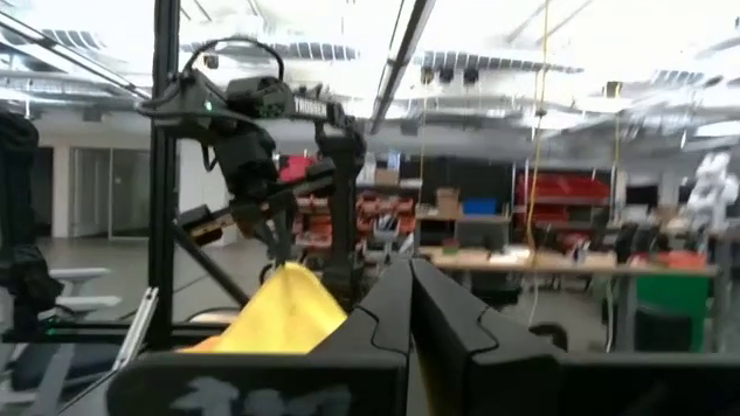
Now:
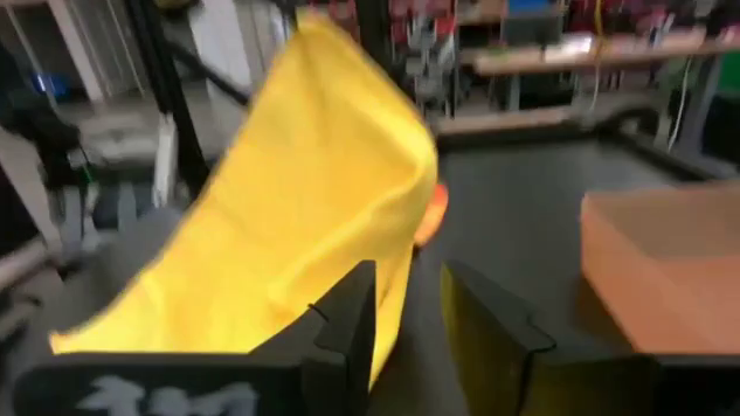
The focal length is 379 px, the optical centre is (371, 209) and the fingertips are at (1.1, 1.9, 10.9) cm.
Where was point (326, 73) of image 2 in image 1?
[298, 295]
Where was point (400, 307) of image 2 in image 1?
out of view
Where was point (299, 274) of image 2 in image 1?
out of view
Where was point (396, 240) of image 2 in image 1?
out of view
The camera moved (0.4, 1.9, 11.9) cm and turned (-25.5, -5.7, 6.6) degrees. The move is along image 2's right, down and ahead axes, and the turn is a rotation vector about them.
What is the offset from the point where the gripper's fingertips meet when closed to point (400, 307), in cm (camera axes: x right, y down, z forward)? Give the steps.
Same point in image 1: out of view, so can't triangulate
Depth ≈ 29.5 cm
Right of the camera = (x − centre x) × depth ÷ focal length = (400 − 371) × 29.5 ÷ 379 = 2.3 cm
Down from the camera = (y − centre y) × depth ÷ focal length = (307 − 209) × 29.5 ÷ 379 = 7.6 cm
Offset = (right, down, depth) − fingertips = (2.3, 7.6, 29.5) − (1.1, 1.9, 10.9) = (1.2, 5.7, 18.6) cm
Between the fingers? no
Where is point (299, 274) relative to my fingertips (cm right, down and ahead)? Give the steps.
Same point in image 1: out of view, so can't triangulate
Depth ≈ 30.2 cm
Right of the camera = (x − centre x) × depth ÷ focal length = (299 − 371) × 30.2 ÷ 379 = -5.7 cm
Down from the camera = (y − centre y) × depth ÷ focal length = (274 − 209) × 30.2 ÷ 379 = 5.2 cm
Offset = (right, down, depth) − fingertips = (-5.7, 5.2, 30.2) − (1.1, 1.9, 10.9) = (-6.8, 3.3, 19.3) cm
Between the fingers? no
